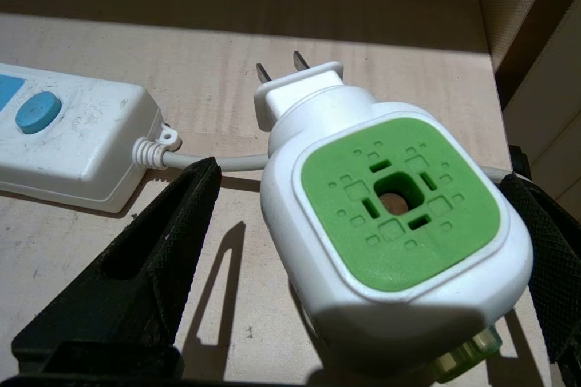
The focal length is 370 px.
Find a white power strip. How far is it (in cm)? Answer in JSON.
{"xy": [56, 124], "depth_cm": 14.8}
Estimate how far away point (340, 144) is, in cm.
8.1
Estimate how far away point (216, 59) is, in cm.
21.4
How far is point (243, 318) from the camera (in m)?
0.147
